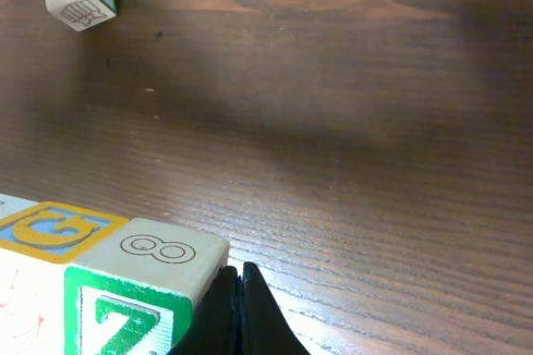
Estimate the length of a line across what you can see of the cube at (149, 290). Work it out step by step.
Actual span: about 3.2 cm
Edges: (64, 290), (205, 290)
Span in pixels = 205 - 64 = 141 px
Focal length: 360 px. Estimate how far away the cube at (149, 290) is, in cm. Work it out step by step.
Distance = focal length * actual span / span in pixels = 360 * 3.2 / 141 = 8.2 cm
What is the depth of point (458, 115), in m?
0.168
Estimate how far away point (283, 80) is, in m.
0.193
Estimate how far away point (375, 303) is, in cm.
17.0
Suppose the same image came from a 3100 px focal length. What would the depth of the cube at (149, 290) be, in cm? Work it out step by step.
Distance = focal length * actual span / span in pixels = 3100 * 3.2 / 141 = 70.4 cm
